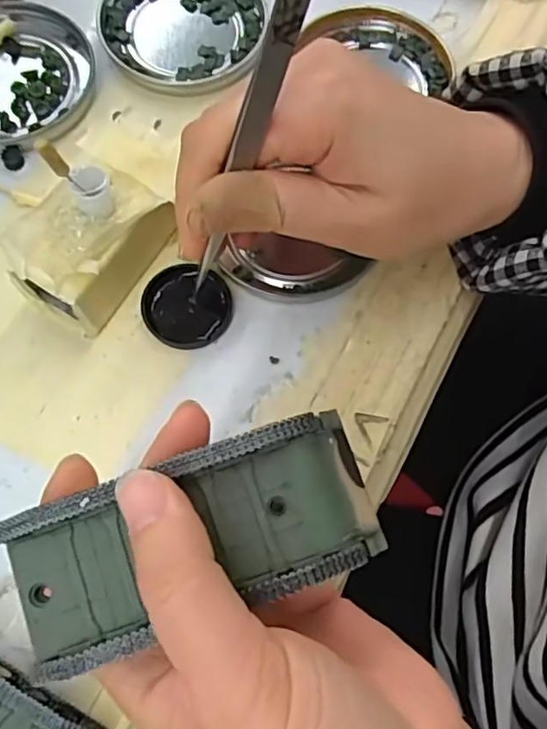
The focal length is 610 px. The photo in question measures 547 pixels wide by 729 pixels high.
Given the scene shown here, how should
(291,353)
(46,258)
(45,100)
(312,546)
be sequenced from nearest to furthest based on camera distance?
(312,546)
(46,258)
(291,353)
(45,100)

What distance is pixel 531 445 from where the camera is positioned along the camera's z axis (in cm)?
36.2

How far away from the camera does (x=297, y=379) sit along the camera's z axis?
25.0 cm

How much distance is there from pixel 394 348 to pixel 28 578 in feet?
0.52

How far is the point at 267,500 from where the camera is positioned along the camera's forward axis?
0.17 metres

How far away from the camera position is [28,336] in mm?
256

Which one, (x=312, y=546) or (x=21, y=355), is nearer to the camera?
(x=312, y=546)

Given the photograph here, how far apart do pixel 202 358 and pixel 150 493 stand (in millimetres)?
105

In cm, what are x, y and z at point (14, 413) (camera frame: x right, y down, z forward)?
(-10.1, 2.0, 24.6)

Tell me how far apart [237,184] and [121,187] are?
0.07 m

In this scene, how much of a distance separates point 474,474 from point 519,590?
0.11m

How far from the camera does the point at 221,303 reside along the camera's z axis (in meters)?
0.26

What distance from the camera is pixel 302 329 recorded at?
0.26 meters

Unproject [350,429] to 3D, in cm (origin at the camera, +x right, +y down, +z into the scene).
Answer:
(3.1, 2.6, 24.2)

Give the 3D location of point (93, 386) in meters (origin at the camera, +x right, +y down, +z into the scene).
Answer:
(-0.072, 0.009, 0.249)

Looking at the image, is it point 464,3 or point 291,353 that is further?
point 464,3

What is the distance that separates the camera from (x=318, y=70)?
185mm

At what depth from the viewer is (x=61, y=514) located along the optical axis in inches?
6.32

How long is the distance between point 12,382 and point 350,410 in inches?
5.35

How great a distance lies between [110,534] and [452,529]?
0.27 metres

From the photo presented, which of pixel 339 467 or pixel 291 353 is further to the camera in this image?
pixel 291 353

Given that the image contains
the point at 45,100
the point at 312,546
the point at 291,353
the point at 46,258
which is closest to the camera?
the point at 312,546

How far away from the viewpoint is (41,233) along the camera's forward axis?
9.12 inches
